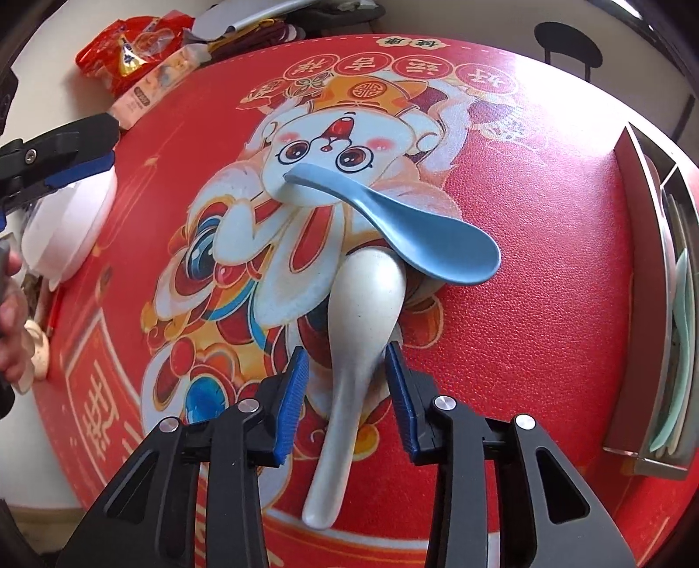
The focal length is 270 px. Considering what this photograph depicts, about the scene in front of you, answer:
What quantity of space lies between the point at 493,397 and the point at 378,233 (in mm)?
108

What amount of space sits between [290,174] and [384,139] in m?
0.08

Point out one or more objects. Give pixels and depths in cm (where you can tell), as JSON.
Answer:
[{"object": "white spoon", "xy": [362, 314], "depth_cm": 11.6}, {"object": "utensil tray", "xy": [642, 262]}, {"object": "blue spoon", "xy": [410, 231], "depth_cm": 13.6}]

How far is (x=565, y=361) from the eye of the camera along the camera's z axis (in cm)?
10.4

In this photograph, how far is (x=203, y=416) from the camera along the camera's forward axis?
0.14 meters

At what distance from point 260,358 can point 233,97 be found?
0.34 meters

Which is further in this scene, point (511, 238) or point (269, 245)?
point (269, 245)

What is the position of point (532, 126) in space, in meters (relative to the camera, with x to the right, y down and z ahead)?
(0.164, -0.142, 0.159)

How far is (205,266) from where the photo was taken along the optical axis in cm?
17.4

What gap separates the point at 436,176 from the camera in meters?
0.16

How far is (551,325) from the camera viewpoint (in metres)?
0.11

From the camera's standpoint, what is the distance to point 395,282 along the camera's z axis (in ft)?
0.41

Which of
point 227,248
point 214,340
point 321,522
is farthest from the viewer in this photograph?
point 227,248

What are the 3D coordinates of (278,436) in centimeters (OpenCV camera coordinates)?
(-1.9, 4.2, 6.8)

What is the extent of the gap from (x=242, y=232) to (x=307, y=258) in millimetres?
57

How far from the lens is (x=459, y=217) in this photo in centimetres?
14.5

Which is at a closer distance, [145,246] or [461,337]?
[461,337]

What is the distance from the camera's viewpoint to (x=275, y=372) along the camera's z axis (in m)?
0.14
